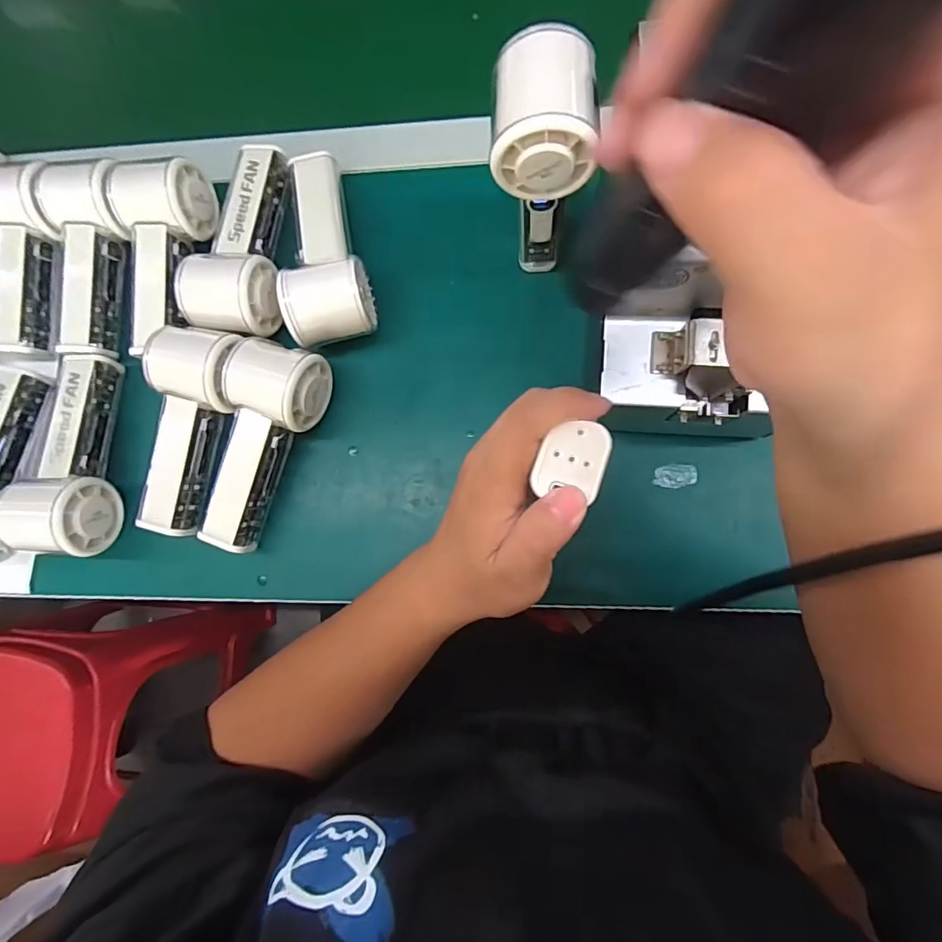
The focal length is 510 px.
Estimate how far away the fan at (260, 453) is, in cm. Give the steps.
Edge pixels: (286, 350), (232, 553)
Actual size ≈ 16.0 cm
Size in the image = √((286 − 232)² + (553 − 350)²) = 210 px
Depth = focal length × actual size ÷ size in the image = 510 × 16.0 ÷ 210 = 38.9 cm
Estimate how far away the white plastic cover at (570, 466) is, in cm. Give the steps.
Edge pixels: (566, 422), (543, 496)
Actual size ≈ 3.5 cm
Size in the image = √((566 − 543)² + (496 − 422)²) = 77 px
Depth = focal length × actual size ÷ size in the image = 510 × 3.5 ÷ 77 = 23.2 cm
